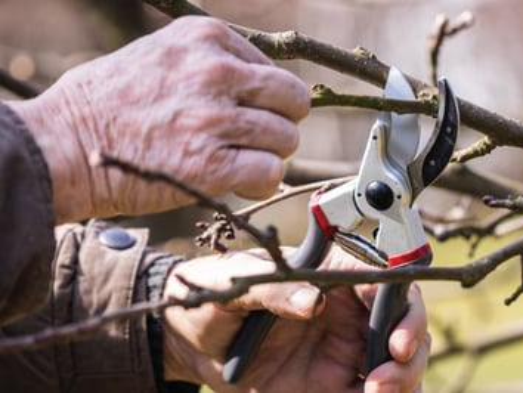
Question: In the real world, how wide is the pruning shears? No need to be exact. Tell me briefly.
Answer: About 7 cm.

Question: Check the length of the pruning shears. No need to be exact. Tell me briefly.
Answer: 20 cm or so.

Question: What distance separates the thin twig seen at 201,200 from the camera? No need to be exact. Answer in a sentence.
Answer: It's about 76 cm away.

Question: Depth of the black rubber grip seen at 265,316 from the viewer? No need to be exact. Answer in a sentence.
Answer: It's roughly 104 cm from the lens.

